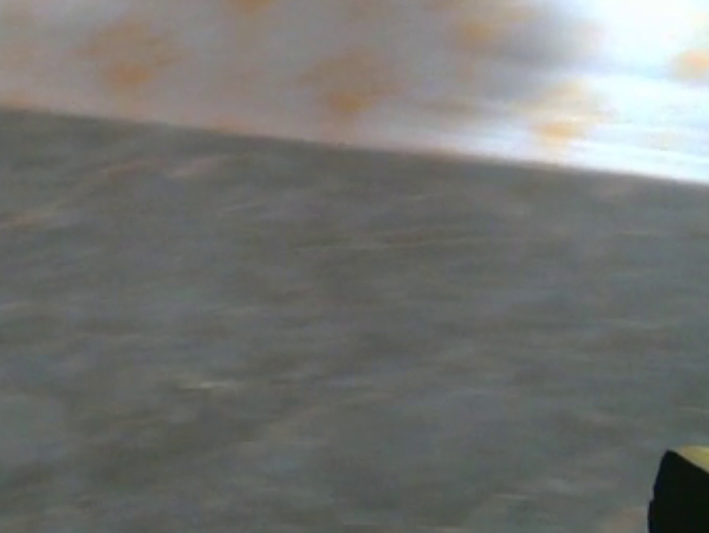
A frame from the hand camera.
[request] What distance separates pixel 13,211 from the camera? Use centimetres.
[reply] 42.5 cm
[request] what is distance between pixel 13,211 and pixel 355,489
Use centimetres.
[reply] 23.0 cm
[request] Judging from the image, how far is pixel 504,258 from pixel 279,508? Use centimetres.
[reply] 21.8 cm
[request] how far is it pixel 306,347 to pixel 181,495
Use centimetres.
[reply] 10.1 cm
